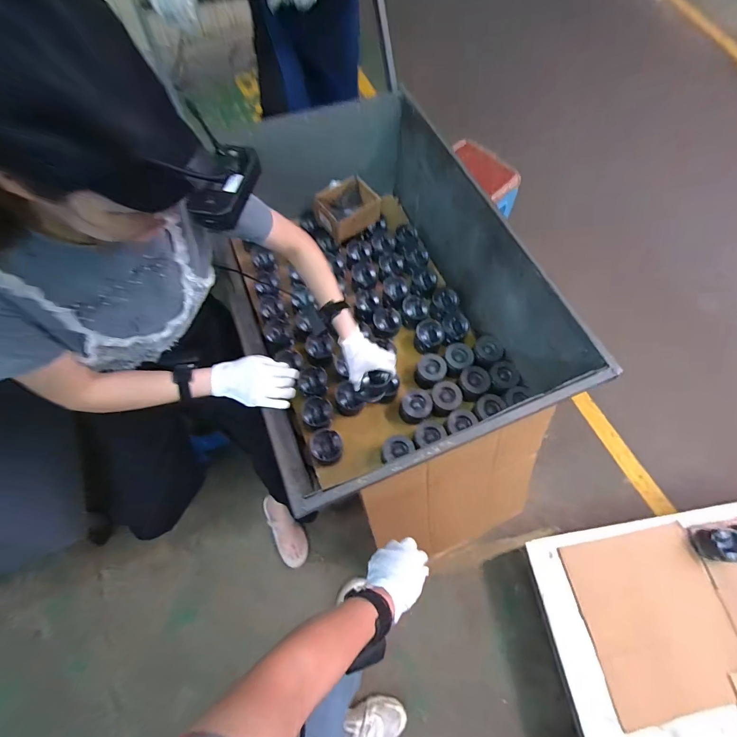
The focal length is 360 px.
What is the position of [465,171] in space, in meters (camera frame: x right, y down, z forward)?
(0.274, -0.560, 1.026)

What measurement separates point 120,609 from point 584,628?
1.401m

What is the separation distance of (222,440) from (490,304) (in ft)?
3.116

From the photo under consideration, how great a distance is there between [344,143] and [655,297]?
4.918 ft

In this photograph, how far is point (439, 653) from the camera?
1.099m

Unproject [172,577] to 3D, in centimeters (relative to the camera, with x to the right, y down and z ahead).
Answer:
(-66.3, 70.6, 122.2)

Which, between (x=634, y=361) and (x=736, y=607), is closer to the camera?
(x=736, y=607)

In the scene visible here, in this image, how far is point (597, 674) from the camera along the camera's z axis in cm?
94.2

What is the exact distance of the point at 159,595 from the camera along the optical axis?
120.6 centimetres

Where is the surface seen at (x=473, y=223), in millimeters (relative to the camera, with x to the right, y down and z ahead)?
(311, -433, 1076)

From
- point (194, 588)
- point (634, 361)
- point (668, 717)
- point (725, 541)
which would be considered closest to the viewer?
point (668, 717)

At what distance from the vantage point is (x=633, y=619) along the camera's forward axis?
39.25 inches

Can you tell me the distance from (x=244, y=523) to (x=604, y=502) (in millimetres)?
1323

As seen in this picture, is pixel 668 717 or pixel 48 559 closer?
pixel 668 717

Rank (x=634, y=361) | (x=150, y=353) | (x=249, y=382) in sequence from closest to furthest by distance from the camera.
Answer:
1. (x=249, y=382)
2. (x=150, y=353)
3. (x=634, y=361)

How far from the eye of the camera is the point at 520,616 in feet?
3.782

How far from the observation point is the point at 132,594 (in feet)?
3.840

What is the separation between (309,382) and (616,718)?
3.869ft

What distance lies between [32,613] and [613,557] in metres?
1.730

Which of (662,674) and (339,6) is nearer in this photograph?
(662,674)

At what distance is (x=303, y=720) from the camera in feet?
1.103

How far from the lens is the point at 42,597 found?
1085 millimetres

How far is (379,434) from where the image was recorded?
1.122 meters
